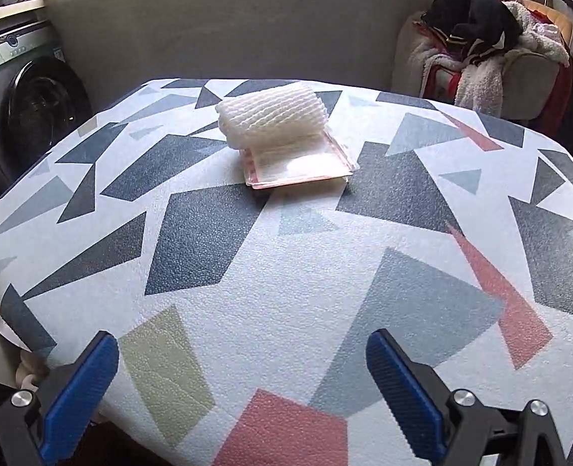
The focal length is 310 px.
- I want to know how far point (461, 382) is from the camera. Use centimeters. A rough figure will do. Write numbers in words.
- fifteen centimetres
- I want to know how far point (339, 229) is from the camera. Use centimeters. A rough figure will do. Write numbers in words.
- twenty-five centimetres
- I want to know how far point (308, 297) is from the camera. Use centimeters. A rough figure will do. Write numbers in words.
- twenty-one centimetres
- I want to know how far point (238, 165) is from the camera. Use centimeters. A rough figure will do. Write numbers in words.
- thirty-four centimetres
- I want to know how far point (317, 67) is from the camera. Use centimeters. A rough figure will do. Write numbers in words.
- one hundred fourteen centimetres
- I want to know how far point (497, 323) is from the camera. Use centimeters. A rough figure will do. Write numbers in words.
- eighteen centimetres
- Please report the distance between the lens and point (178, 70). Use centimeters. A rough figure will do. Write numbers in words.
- one hundred six centimetres
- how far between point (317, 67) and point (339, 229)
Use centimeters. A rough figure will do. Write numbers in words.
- one hundred eleven centimetres
